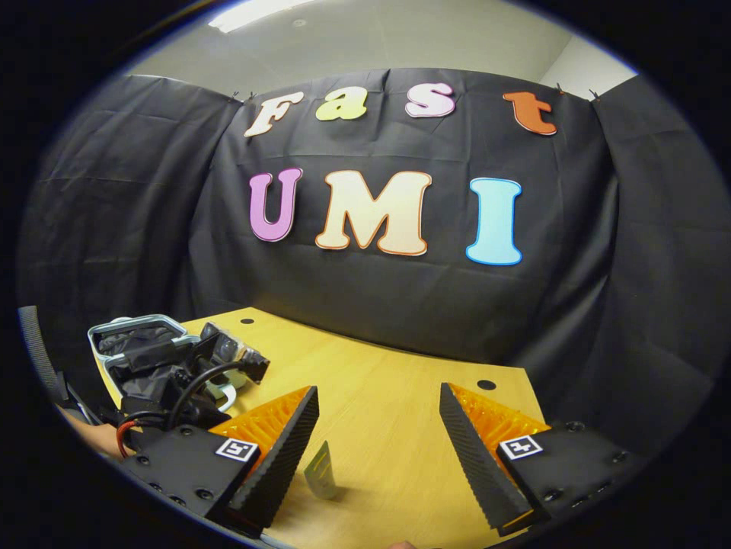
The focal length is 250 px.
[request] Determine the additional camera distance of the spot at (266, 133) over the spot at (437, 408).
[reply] The spot at (266, 133) is 463 mm farther back.
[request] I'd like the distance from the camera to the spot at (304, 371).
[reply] The depth is 575 mm.
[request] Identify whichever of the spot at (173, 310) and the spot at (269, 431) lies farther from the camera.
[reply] I think the spot at (173, 310).
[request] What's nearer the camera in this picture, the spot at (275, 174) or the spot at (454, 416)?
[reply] Looks like the spot at (454, 416).
